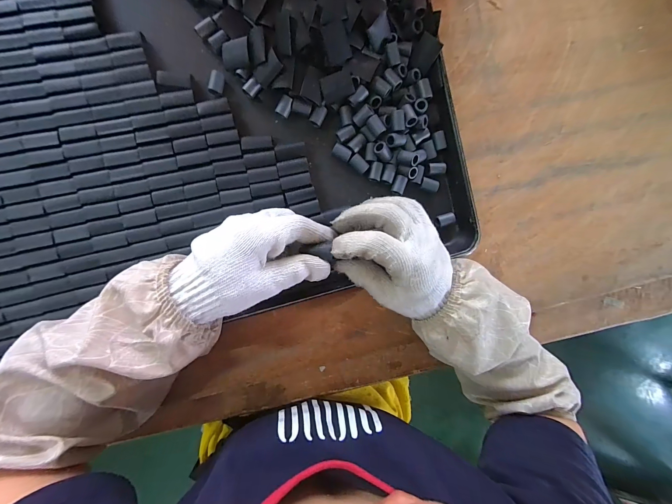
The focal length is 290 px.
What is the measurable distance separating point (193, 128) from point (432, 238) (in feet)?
0.846

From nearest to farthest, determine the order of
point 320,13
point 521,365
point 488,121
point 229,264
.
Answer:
point 229,264 < point 320,13 < point 521,365 < point 488,121

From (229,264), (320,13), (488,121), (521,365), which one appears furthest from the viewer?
(488,121)

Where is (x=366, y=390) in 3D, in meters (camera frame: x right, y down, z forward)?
(0.045, 0.204, 0.421)

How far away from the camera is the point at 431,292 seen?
0.246 meters

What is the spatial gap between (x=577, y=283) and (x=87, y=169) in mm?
572

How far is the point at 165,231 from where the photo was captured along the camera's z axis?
286mm

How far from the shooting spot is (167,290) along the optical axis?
0.212m

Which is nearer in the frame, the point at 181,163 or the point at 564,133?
the point at 181,163

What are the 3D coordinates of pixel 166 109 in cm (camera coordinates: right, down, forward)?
(-16.8, -14.1, 28.3)

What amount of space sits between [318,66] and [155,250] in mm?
245

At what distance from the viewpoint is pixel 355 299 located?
324 millimetres

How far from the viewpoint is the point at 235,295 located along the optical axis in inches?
8.61

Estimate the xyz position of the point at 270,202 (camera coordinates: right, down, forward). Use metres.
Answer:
(-0.069, -0.052, 0.299)

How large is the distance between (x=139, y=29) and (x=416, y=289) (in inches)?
14.39

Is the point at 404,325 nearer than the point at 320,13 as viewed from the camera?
No

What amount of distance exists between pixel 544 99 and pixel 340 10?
10.68 inches

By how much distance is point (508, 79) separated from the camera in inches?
13.69

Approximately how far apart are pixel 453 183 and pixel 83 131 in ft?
1.260

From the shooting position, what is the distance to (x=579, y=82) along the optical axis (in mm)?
360

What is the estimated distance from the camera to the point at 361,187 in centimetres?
32.6

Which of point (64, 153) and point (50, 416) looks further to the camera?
point (64, 153)

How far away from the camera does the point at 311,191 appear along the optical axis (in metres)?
0.305
